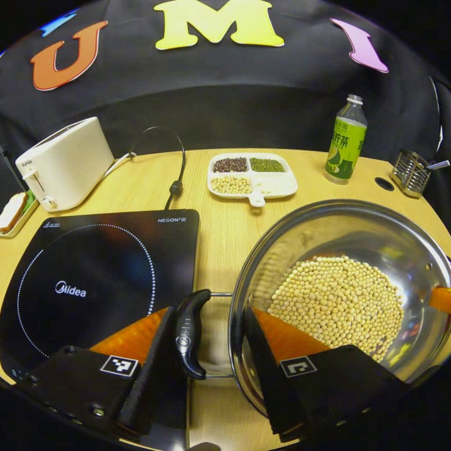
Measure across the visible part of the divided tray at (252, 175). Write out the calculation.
Actual span: about 15.7 cm
Opposite edges: (207, 178), (297, 181)
Apparent span = sqrt((297 - 207)^2 + (181 - 178)^2) = 90 px
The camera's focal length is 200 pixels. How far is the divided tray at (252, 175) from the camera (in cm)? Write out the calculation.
Distance = focal length * actual span / apparent span = 200 * 15.7 / 90 = 34.9 cm
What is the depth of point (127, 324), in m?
0.142
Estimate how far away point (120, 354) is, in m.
0.076
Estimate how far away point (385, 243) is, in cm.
17.7
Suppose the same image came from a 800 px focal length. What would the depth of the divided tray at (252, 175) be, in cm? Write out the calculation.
Distance = focal length * actual span / apparent span = 800 * 15.7 / 90 = 139.6 cm
